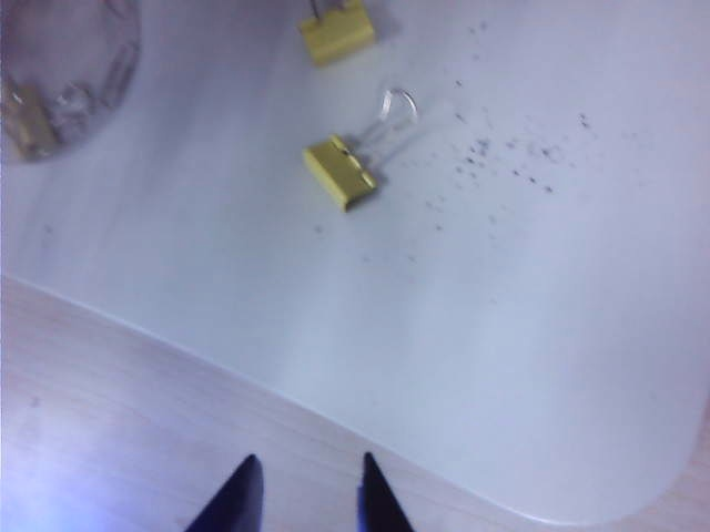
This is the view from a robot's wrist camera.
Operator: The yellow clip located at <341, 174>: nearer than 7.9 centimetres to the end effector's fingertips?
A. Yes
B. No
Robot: B. No
